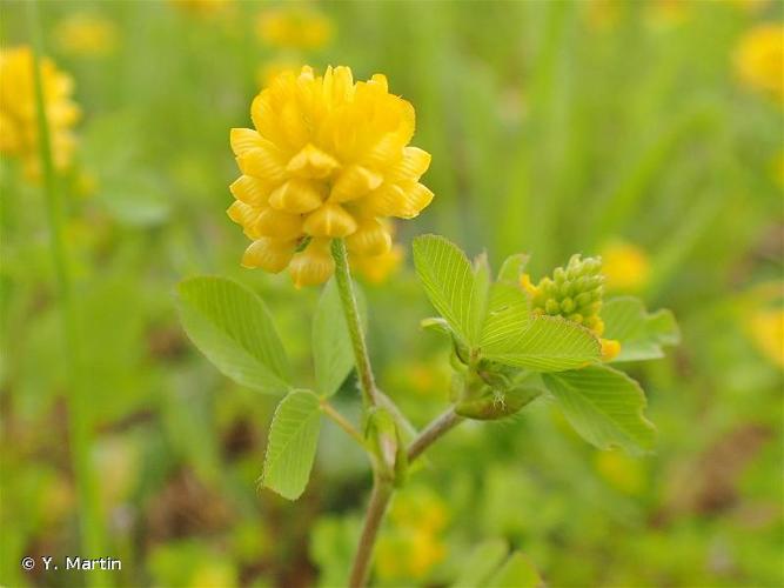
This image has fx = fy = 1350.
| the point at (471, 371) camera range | 80 mm |
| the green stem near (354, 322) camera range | 79 mm |
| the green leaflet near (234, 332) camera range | 88 mm |
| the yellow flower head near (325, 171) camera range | 76 mm |
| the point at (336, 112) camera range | 76 mm |
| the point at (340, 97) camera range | 77 mm |
